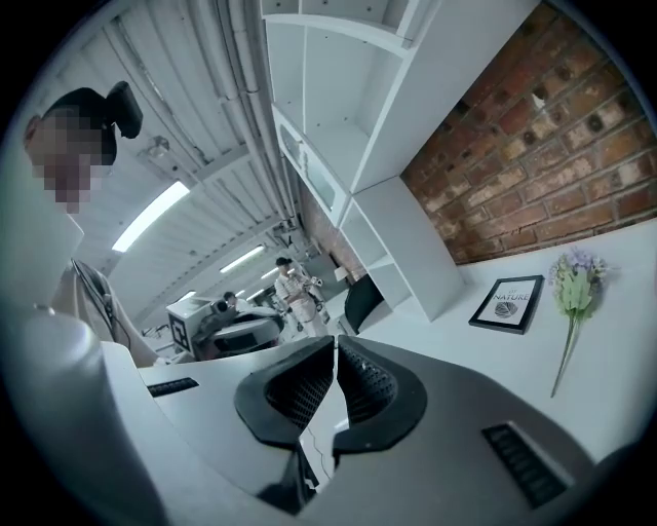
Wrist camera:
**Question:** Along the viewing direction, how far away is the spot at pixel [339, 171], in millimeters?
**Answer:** 487 millimeters

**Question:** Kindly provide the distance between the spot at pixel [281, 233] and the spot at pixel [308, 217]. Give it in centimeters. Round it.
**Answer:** 119 centimeters

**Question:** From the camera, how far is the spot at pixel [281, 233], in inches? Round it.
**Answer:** 141 inches

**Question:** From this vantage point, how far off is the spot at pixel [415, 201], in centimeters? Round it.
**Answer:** 51 centimeters

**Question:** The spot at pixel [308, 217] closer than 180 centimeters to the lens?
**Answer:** no

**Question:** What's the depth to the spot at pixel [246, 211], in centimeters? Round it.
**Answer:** 249 centimeters

